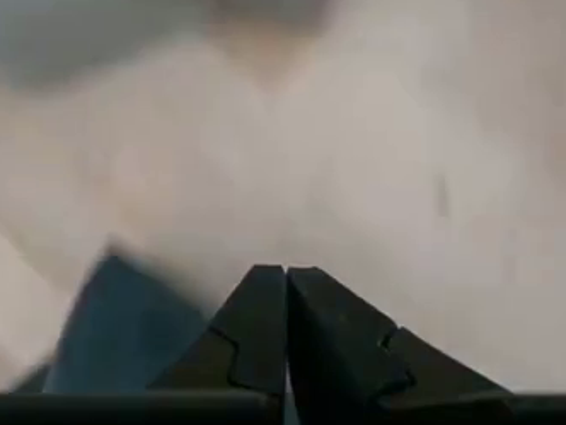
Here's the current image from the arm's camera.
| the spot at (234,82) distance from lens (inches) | 11.1 |
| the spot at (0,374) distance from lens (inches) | 11.0 |
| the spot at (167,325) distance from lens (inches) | 10.7 |
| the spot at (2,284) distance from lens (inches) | 11.2 |
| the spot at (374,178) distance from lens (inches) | 10.5 |
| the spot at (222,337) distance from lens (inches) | 2.9 |
